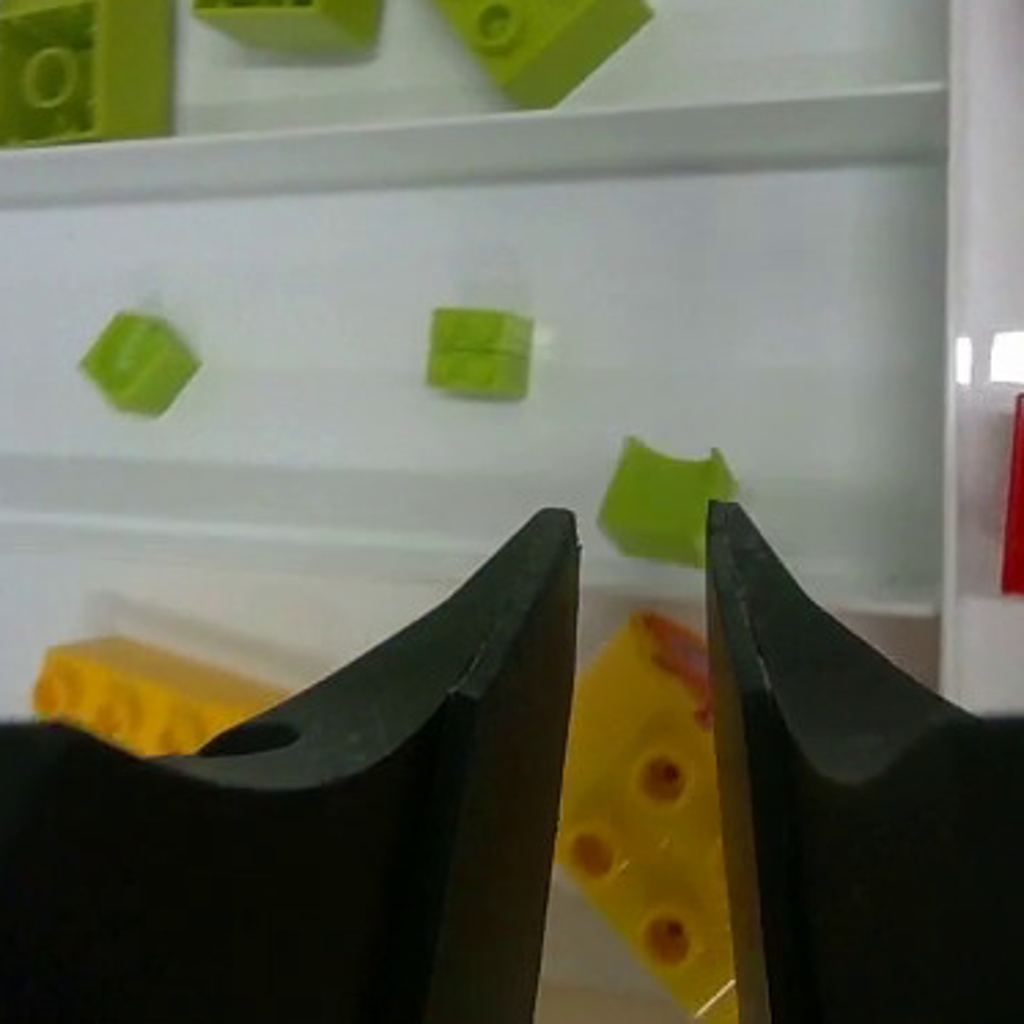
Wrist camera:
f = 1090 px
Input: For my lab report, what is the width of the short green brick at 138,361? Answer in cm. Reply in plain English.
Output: The width of the short green brick at 138,361 is 2.0 cm.
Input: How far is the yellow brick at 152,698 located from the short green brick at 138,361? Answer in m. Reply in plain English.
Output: The 3D distance between the yellow brick at 152,698 and the short green brick at 138,361 comes to 0.070 m.
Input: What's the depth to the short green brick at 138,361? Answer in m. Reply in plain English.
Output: From the lens, the short green brick at 138,361 is about 0.230 m away.
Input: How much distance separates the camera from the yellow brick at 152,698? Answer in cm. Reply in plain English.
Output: Along the camera's viewing axis, the yellow brick at 152,698 is 21.2 cm out.
